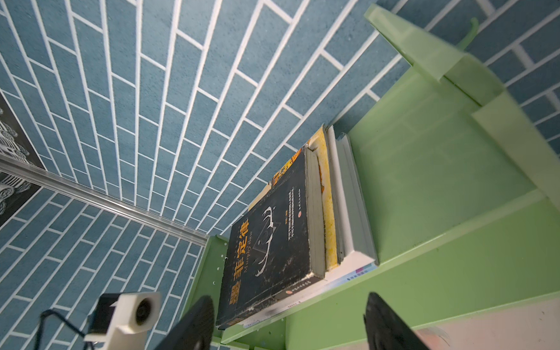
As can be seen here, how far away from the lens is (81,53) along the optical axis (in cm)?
32.9

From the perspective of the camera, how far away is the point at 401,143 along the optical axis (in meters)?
0.222

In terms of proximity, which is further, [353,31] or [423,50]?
[353,31]

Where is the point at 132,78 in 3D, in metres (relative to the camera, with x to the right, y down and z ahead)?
(-0.232, -0.142, 0.346)

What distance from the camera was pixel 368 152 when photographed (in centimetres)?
26.1

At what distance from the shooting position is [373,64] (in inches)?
10.77

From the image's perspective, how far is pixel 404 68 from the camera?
0.271 m

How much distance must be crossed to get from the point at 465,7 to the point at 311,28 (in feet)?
0.509

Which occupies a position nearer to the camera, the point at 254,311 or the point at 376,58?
the point at 254,311

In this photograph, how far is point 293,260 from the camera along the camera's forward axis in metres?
0.193

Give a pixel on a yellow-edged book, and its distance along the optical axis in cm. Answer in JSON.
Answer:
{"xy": [327, 213], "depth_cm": 21.3}

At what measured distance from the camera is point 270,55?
285 mm

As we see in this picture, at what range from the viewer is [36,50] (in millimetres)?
338

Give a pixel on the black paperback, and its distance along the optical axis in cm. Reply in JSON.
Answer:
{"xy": [272, 247], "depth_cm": 23.0}

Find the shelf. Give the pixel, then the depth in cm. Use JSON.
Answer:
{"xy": [438, 180], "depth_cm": 17.0}

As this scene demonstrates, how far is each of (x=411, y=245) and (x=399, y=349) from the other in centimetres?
12.2

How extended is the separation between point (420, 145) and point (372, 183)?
56 millimetres

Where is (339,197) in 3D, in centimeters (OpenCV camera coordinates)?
(6.0, 2.1, 21.4)

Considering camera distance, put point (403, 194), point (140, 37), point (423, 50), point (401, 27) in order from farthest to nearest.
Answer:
point (140, 37) → point (403, 194) → point (401, 27) → point (423, 50)

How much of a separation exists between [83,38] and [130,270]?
601 mm
